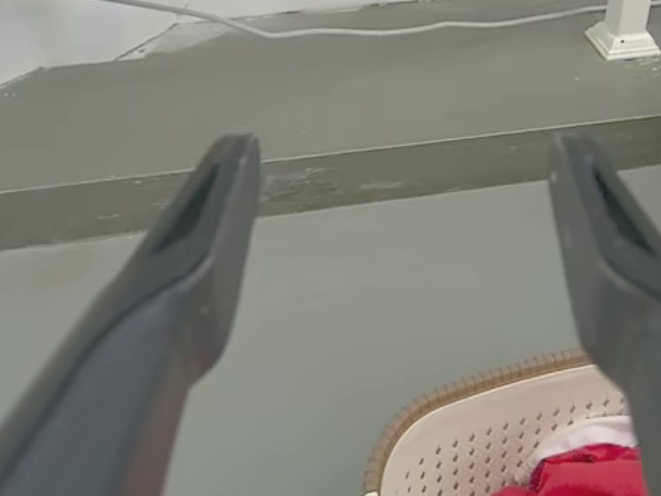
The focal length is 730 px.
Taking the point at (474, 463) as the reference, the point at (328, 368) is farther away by 0.145 metres.
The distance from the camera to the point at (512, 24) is 0.938 metres.
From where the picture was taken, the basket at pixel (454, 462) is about 0.516 metres away.
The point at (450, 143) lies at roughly 0.775 metres from the camera.
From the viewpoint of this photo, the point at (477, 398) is 0.495 metres away.
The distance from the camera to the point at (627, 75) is 0.838 metres.
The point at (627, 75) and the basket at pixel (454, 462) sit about 0.547 metres from each other.
